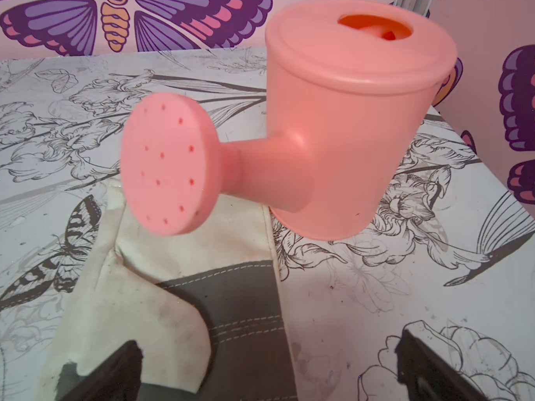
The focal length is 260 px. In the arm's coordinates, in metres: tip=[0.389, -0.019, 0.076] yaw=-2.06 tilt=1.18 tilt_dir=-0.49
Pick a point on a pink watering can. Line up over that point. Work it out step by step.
Pink watering can: pixel (348, 138)
Spot straight below the gripper: (267, 383)
Error right in the image ≈ 0.039 m
Error up in the image ≈ 0.083 m
Image right, in the arm's axes = (cos(yaw), sin(yaw)) = (cos(-2.06), sin(-2.06)) = (-0.470, -0.883)
Image up, in the arm's axes = (-sin(yaw), cos(yaw)) = (0.883, -0.470)
Move = error right × image right + error up × image up = 0.039 × (-0.470, -0.883) + 0.083 × (0.883, -0.470) = (0.055, -0.073) m
New position = tip + move = (0.389, -0.019) + (0.055, -0.073) = (0.444, -0.092) m
Distance to move = √(0.055² + (-0.073)²) = 0.091 m
Lined up before the move (within 0.02 m)? 0.091 ≥ 0.02, so no
